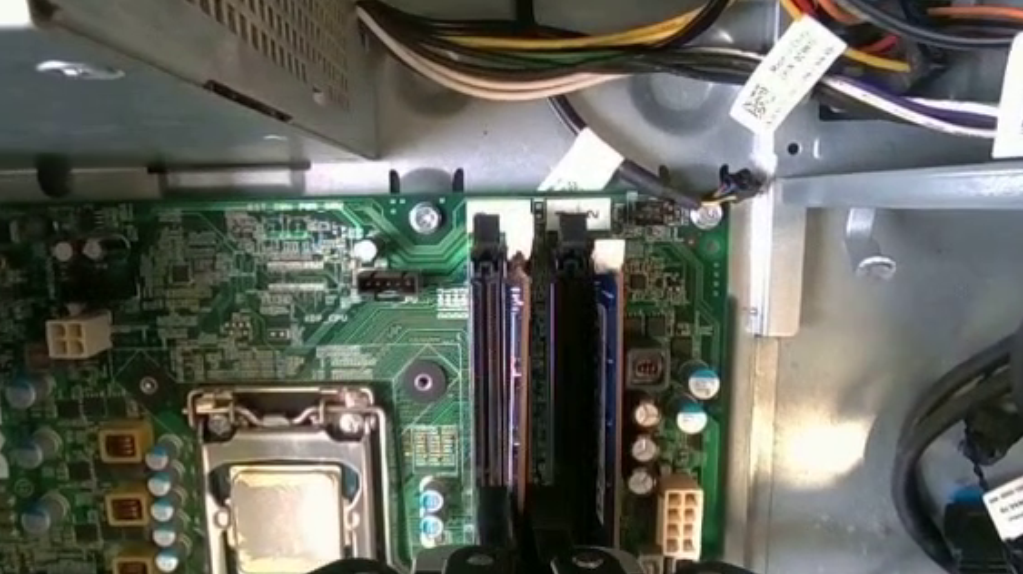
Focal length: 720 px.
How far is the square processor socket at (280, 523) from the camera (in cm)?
19.5
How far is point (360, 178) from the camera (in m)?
0.19
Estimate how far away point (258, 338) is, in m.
0.19
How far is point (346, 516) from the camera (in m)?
0.20
